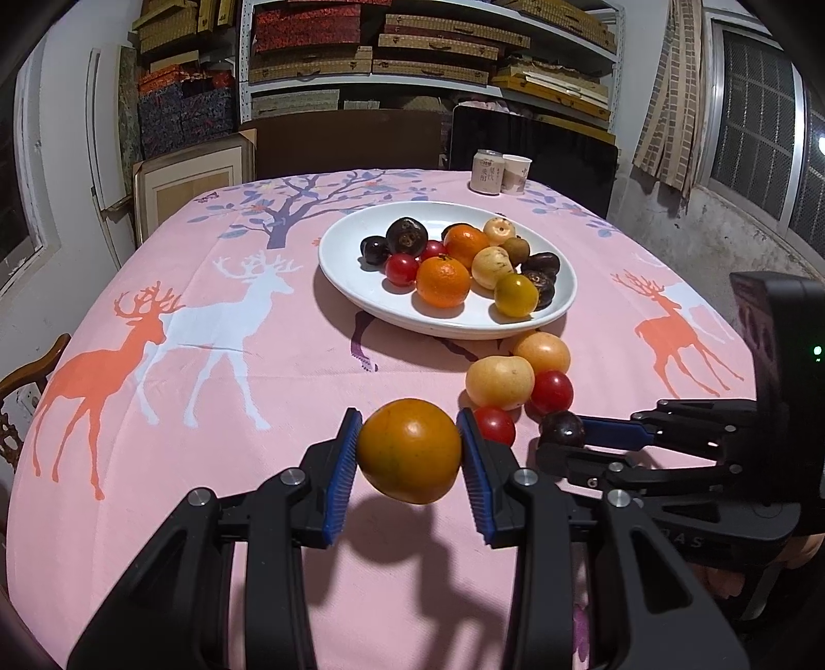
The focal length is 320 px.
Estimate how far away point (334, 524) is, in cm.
6.9
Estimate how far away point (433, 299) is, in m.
0.252
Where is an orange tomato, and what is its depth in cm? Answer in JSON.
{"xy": [410, 451], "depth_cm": 9.4}
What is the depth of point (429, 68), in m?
1.012
